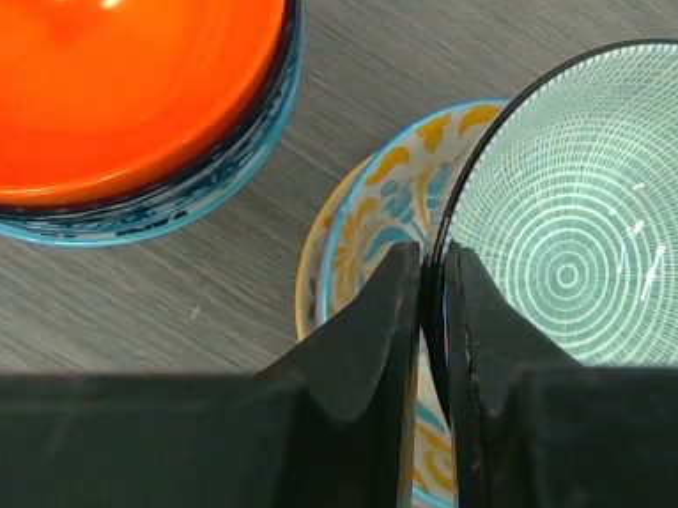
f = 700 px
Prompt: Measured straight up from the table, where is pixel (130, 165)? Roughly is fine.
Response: It's 0.12 m up.

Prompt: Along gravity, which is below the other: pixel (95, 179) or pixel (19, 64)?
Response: It's pixel (19, 64).

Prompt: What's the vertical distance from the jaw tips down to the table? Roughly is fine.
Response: I'd estimate 0.14 m.

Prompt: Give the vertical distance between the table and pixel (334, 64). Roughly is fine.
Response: Its height is 0.00 m.

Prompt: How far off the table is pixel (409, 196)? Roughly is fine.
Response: Its height is 0.09 m.

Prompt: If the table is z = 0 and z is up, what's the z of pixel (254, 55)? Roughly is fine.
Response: Its height is 0.12 m.

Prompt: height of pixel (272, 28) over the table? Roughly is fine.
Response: Its height is 0.12 m.

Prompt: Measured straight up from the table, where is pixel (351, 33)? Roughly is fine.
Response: It's 0.00 m up.

